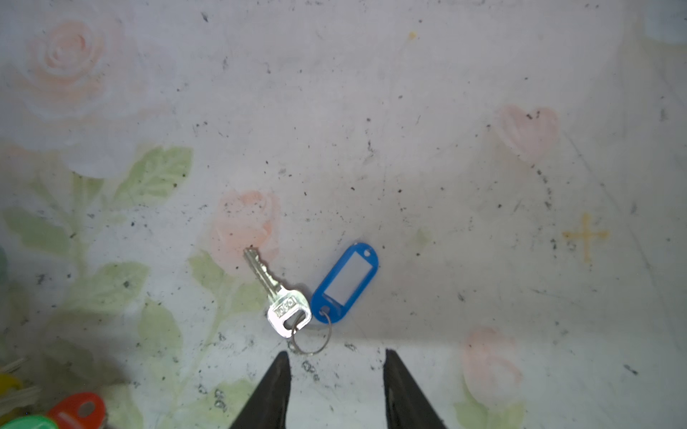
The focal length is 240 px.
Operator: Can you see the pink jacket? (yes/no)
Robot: No.
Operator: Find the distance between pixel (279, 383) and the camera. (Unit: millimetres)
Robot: ~72 millimetres.
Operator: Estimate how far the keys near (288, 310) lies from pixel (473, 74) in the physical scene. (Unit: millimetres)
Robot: ~172 millimetres.
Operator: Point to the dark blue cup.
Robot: Not visible.
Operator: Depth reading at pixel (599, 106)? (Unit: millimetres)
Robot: ~143 millimetres.
